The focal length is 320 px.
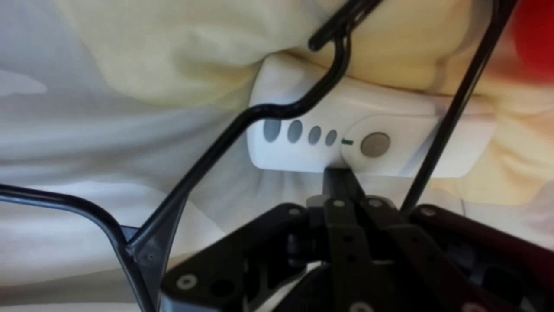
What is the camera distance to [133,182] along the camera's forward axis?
155mm

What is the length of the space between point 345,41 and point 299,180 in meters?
0.077

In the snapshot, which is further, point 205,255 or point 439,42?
point 439,42

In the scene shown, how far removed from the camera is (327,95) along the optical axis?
5.54 inches

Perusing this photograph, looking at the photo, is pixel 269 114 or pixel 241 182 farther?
pixel 241 182

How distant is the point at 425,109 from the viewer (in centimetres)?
15.4

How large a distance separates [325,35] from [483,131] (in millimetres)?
104

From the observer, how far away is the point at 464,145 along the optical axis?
170 mm

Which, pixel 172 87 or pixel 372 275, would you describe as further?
pixel 172 87

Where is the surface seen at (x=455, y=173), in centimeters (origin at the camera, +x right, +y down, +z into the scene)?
(9.9, 0.9, 17.8)

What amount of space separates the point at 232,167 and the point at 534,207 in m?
0.205

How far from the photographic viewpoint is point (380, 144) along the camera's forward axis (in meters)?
0.158

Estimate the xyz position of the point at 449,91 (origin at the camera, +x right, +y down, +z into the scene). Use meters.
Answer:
(0.085, -0.033, 0.159)

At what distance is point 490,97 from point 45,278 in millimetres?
256

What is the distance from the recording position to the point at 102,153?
0.144m

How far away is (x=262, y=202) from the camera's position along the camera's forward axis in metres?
0.180

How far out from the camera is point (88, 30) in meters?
0.119

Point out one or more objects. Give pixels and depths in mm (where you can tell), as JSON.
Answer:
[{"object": "white remote control", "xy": [311, 156], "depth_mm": 155}, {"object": "black wire hanger", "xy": [256, 114]}]
